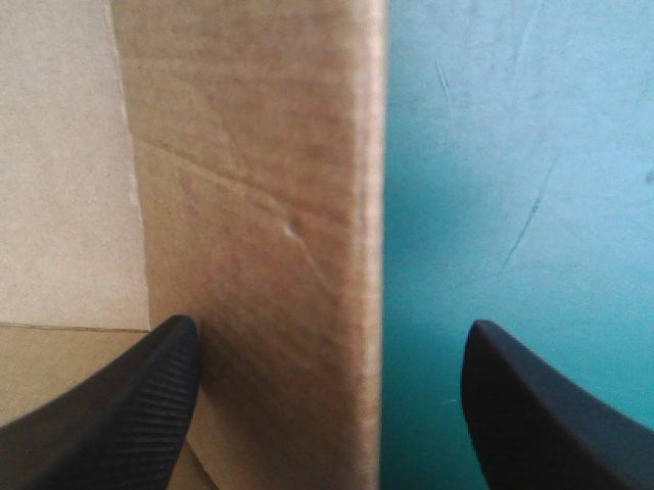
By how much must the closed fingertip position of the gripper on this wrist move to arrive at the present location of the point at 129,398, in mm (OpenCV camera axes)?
(-34, -3, -39)

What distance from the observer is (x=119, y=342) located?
7.48 inches

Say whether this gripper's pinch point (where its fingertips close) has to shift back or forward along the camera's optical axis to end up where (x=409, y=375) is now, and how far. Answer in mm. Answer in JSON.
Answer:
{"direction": "forward", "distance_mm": 73}

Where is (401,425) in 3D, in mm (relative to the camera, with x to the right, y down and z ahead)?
(30, 81, 202)

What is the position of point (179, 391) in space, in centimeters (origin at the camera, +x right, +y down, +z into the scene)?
(-3.1, 3.6, 10.7)

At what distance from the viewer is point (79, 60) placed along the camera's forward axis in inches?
6.73

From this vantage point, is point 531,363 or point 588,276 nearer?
point 531,363

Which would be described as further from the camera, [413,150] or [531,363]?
[413,150]

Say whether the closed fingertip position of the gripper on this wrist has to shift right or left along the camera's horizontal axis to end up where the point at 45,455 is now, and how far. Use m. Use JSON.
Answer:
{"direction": "left", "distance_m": 0.037}

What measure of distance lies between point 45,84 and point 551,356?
20.3 centimetres

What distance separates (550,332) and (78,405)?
160 mm

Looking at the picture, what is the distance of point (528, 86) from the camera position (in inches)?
6.46

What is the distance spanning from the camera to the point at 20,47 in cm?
17.1

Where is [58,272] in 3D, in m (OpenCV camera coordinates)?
(-0.100, 0.019, 0.191)

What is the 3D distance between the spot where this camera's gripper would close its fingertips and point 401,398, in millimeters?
89

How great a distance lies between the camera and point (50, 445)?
0.068m

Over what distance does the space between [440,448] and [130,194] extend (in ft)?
0.507

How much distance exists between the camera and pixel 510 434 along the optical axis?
9.5 cm

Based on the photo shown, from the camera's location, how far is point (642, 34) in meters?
0.157

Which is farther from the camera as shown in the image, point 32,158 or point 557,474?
point 32,158

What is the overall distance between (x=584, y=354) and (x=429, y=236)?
7.2 centimetres

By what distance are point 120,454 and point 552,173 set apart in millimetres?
150

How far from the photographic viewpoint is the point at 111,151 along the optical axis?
0.178 m

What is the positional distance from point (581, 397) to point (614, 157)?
109 millimetres

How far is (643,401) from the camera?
188mm
